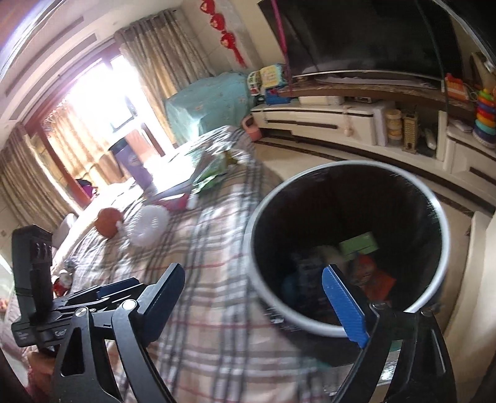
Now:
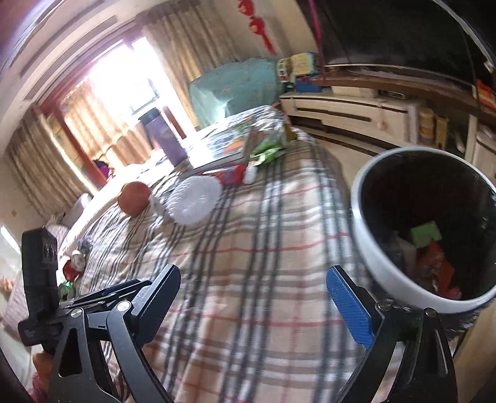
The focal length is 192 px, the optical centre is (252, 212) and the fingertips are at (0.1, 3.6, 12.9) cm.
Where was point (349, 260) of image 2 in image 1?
[243, 277]
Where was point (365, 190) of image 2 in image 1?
[272, 213]
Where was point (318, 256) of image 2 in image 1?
[225, 272]
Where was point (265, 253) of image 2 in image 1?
[191, 270]
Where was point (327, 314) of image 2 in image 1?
[224, 319]
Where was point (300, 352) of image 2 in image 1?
[205, 347]
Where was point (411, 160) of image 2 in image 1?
[334, 176]
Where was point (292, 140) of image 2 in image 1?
[232, 165]
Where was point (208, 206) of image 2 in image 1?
[159, 230]
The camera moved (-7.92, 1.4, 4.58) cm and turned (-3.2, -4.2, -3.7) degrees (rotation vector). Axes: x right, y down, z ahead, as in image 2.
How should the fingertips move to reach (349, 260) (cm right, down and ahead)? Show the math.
Same point in image 1: (243, 277)
Lens distortion: too large to triangulate
Depth ≈ 14.2 cm
Right of the camera ≈ 8.1 cm
Down from the camera ≈ 4.0 cm
From the fingertips = (right, down, depth) - fingertips = (8.1, 4.0, 14.2) - (0.1, 3.6, 12.9) = (8.0, 0.4, 1.3) cm
If I closed now, would that point be between the fingertips? no
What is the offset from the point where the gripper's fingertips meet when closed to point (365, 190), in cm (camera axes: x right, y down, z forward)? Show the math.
Same point in image 1: (272, 213)
Lens distortion: too large to triangulate
Depth ≈ 17.2 cm
Right of the camera ≈ 11.8 cm
Down from the camera ≈ -2.3 cm
From the fingertips = (right, down, depth) - fingertips = (11.8, -2.3, 17.2) - (0.1, 3.6, 12.9) = (11.7, -5.9, 4.3) cm
If I closed now, would that point be between the fingertips? no
